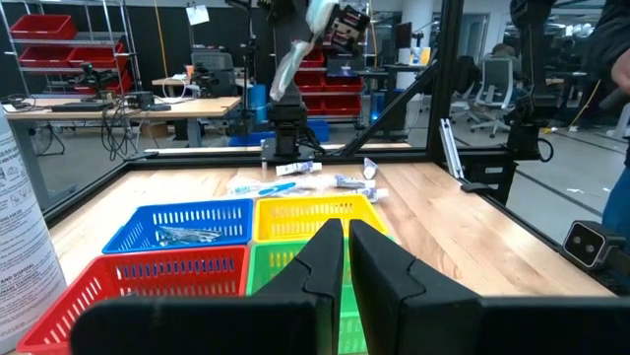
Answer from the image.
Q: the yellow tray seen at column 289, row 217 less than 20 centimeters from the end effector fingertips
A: no
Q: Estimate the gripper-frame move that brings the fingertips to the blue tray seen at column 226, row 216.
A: left: 13.3 centimeters, then down: 13.4 centimeters, then forward: 28.7 centimeters
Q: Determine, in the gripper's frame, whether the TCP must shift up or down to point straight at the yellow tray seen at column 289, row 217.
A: down
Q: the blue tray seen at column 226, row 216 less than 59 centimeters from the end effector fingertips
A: yes
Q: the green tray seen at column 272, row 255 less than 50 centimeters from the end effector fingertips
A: yes
